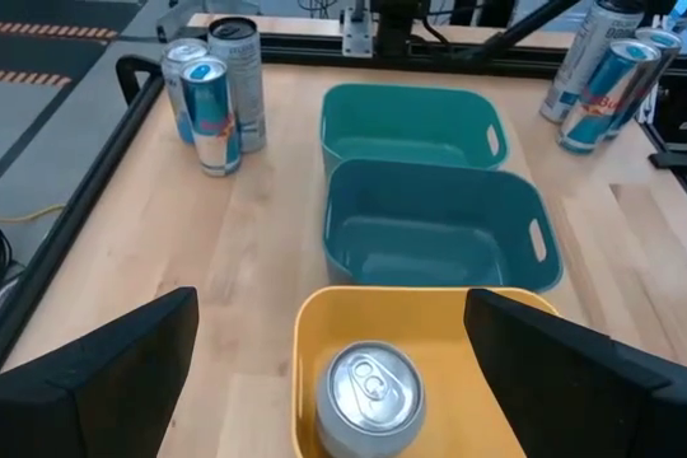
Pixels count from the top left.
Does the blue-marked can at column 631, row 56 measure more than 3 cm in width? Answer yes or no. yes
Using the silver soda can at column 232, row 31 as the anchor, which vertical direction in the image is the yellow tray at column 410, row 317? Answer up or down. down
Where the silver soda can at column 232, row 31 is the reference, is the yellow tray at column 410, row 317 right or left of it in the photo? right
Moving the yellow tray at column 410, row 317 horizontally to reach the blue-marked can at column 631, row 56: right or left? right
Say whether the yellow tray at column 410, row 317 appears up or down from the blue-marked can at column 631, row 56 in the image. down
